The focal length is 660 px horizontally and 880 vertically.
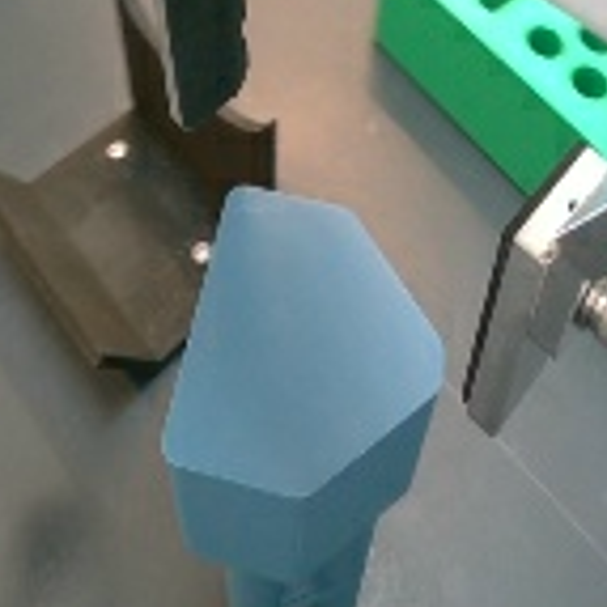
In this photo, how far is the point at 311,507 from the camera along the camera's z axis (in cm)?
14.1

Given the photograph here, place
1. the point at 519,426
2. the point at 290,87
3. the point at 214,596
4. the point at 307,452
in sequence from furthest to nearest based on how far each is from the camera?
the point at 290,87 → the point at 519,426 → the point at 214,596 → the point at 307,452

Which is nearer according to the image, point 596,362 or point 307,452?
point 307,452

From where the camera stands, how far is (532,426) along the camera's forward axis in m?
0.318

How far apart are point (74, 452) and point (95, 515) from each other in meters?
0.027

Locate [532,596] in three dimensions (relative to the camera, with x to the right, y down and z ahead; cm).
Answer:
(9.9, 9.5, 28.0)

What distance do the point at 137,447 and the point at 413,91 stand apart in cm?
24.4

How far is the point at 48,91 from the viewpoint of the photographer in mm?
411

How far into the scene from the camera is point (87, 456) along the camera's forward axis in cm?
30.2

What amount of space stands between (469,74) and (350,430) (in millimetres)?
288

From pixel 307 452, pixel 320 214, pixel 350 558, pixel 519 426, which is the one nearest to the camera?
pixel 307 452

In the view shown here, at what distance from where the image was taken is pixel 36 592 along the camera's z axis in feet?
0.892

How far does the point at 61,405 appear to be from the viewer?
0.313m

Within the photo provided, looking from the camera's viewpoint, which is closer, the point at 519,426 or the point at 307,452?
the point at 307,452

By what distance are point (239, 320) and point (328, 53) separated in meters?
0.313

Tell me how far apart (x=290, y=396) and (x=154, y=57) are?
23.8 centimetres

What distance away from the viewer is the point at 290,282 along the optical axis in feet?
0.528

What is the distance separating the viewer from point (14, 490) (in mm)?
292

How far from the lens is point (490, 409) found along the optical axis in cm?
13.1

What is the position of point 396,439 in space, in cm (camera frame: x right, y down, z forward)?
(2.1, 2.3, 15.0)

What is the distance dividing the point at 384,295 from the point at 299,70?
29.3 centimetres

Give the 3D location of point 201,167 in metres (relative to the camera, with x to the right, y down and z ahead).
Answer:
(-0.055, -0.054, 0.360)

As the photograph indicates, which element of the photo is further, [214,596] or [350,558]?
[214,596]
